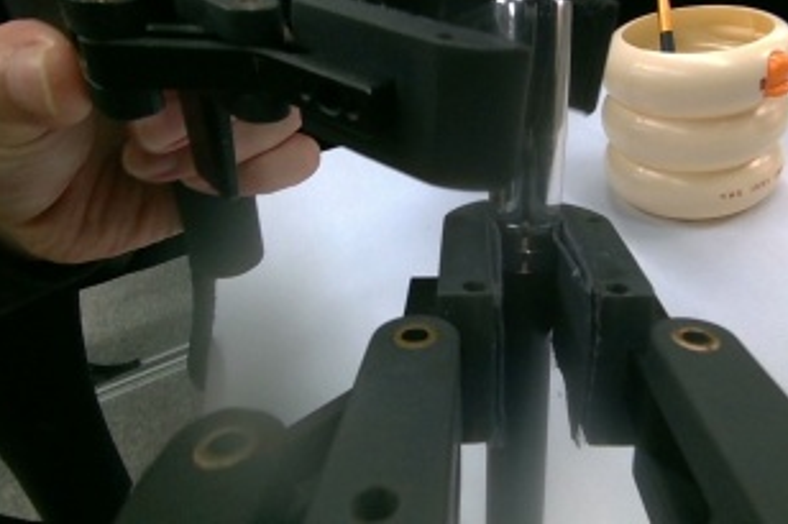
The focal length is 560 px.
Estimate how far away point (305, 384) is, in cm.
27.0
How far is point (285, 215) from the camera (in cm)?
41.5
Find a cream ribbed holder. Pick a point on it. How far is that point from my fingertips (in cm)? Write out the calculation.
Where the fingertips would meet: at (516, 249), depth ≈ 11.2 cm
Cream ribbed holder: at (697, 98), depth ≈ 27.0 cm
Forward = object depth - fingertip depth = 27.0 - 11.2 = 15.8 cm
Right of the fingertips ≈ 10.0 cm
Down from the fingertips ≈ -6.4 cm
Total distance = √(forward² + right² + down²) = √(15.8² + 10.0² + (-6.4)²) = 19.8 cm
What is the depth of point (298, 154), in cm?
18.9
